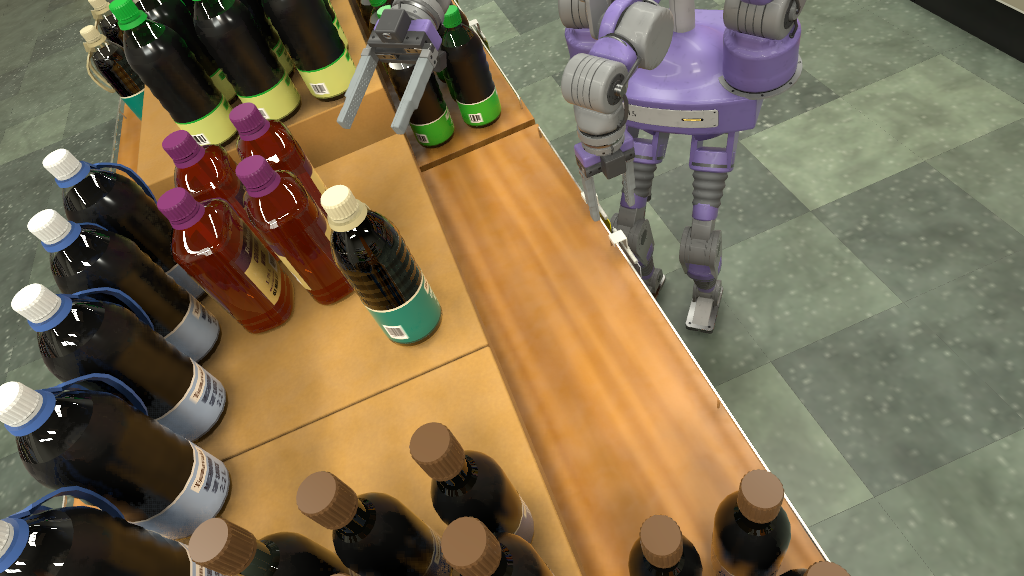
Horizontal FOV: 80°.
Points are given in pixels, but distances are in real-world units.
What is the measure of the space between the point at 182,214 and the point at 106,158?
315.0 centimetres

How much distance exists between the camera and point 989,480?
1.495m

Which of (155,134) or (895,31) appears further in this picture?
(895,31)

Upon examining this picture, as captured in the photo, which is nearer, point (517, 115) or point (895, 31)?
point (517, 115)

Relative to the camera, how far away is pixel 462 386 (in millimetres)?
857

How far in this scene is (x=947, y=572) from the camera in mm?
1404

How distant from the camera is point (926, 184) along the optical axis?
204.9 centimetres

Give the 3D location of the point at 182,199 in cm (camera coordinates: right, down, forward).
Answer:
(-44.2, -11.9, 82.7)

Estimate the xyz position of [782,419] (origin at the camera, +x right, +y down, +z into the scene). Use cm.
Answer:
(74.4, 36.2, 169.5)

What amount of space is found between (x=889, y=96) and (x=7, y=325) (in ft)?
12.339

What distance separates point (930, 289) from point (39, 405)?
2.097 m

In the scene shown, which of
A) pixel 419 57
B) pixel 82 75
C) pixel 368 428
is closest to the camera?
pixel 419 57

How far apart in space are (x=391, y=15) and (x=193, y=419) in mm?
608

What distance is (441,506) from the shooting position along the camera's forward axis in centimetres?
57.5

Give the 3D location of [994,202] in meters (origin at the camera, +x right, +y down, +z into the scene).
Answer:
(1.526, -0.270, 1.950)

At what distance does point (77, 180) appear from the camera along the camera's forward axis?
2.892ft

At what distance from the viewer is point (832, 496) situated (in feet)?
5.092

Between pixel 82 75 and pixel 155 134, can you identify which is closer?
pixel 155 134

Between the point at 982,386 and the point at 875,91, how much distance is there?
1.255 metres

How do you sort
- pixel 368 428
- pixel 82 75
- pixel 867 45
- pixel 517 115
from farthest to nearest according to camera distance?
pixel 82 75
pixel 867 45
pixel 517 115
pixel 368 428

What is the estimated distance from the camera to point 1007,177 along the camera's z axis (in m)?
1.994

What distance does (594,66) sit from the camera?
0.804 m

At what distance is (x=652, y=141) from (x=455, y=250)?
658 millimetres
